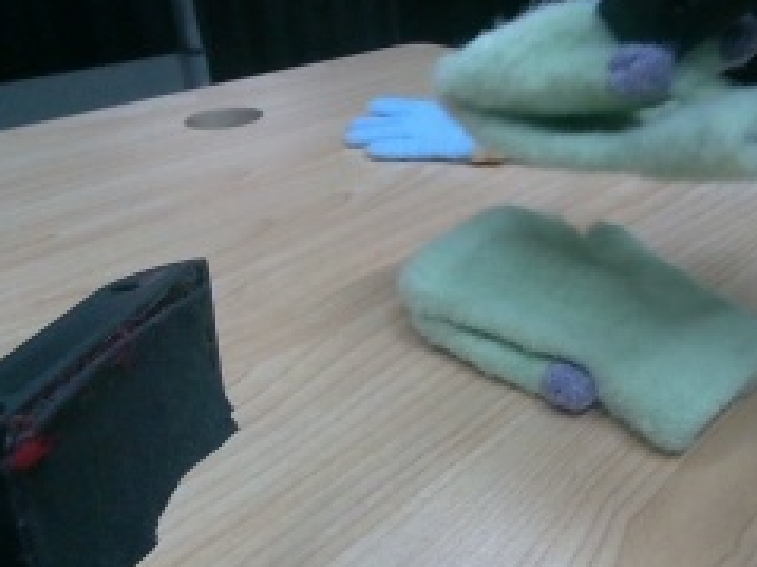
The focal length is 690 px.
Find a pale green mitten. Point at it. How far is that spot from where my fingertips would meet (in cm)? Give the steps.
Where the fingertips would meet: at (543, 312), depth ≈ 11.4 cm
Pale green mitten: at (546, 302), depth ≈ 21.2 cm
Forward = object depth − fingertip depth = 21.2 − 11.4 = 9.8 cm
Right of the fingertips ≈ 0.9 cm
Down from the fingertips ≈ 0.3 cm
Total distance = √(forward² + right² + down²) = √(9.8² + 0.9² + 0.3²) = 9.8 cm
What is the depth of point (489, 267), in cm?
22.5
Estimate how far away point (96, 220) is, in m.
0.317
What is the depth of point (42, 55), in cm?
155.5
